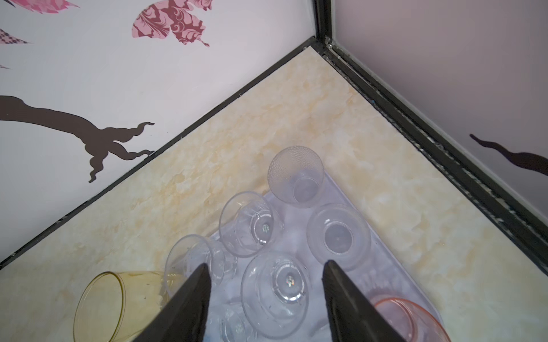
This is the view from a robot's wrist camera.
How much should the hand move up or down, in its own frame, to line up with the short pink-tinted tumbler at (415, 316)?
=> Down by 17.9 cm.
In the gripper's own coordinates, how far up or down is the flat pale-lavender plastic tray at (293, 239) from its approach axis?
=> Down by 16.6 cm.
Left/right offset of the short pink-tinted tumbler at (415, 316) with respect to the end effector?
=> Right by 18.6 cm.
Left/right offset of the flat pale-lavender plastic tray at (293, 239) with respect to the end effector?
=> Right by 4.8 cm.
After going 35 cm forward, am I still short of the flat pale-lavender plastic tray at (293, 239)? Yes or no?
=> No.
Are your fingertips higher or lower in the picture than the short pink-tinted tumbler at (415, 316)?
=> Higher.
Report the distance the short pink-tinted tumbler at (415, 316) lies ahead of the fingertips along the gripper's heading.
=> 6.8 cm.
